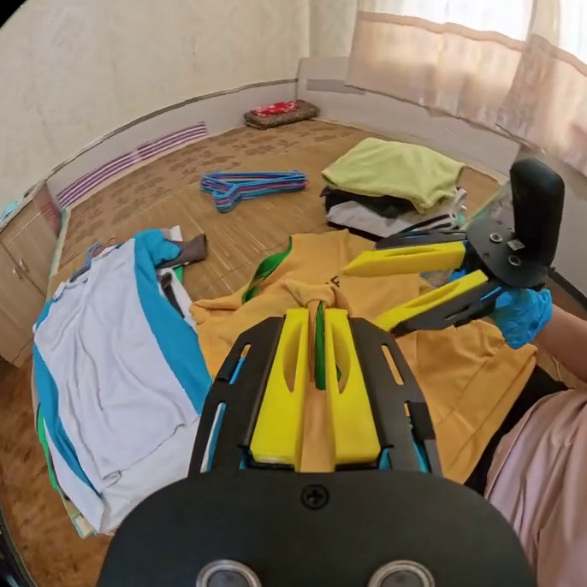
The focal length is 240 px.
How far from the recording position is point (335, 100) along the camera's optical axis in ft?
5.02

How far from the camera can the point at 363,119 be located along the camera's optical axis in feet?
4.82

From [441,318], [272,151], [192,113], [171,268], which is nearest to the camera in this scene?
[441,318]

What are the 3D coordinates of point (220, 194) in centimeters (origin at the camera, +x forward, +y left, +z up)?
(74.9, 24.5, 32.4)

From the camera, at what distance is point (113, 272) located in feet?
1.78

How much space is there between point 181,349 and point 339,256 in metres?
0.40

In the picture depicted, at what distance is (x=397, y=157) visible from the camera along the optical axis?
503mm

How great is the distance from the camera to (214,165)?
1160 millimetres

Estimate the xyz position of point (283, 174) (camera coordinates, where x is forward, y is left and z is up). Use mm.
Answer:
(817, 43, 425)

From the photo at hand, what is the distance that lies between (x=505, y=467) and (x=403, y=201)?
0.53m

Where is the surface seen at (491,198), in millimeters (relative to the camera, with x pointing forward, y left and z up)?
(787, -850, 441)

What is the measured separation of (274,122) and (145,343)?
5.756ft

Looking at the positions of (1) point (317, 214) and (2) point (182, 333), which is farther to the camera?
(1) point (317, 214)

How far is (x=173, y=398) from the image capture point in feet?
1.25

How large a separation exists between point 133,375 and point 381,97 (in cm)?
193.8

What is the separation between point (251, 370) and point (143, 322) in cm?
48.7

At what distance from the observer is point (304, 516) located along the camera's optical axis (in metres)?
0.04

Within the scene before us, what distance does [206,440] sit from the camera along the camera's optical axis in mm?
63

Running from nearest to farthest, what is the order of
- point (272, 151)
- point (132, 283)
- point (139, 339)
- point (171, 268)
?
point (139, 339) < point (132, 283) < point (171, 268) < point (272, 151)

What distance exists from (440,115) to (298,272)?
1.44 m

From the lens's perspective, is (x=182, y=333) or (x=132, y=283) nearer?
(x=182, y=333)

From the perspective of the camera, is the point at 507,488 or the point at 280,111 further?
the point at 280,111

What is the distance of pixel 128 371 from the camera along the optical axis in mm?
402
